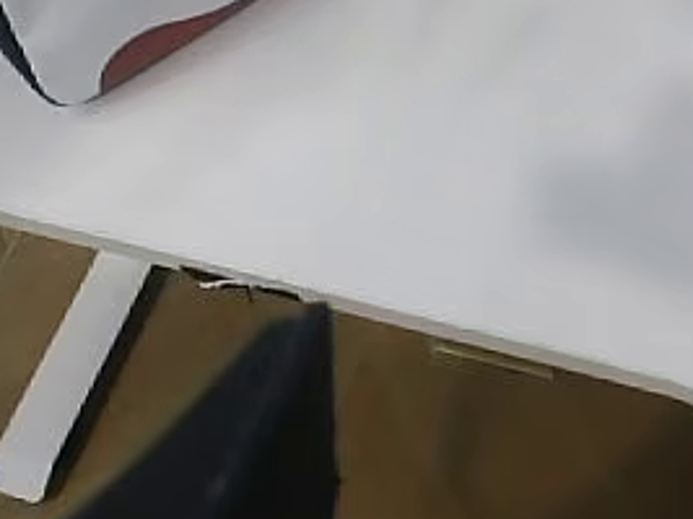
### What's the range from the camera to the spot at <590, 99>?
Approximately 46.4 centimeters.

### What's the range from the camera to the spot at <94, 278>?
Approximately 142.2 centimeters.

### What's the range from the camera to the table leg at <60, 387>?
Approximately 138.0 centimeters.

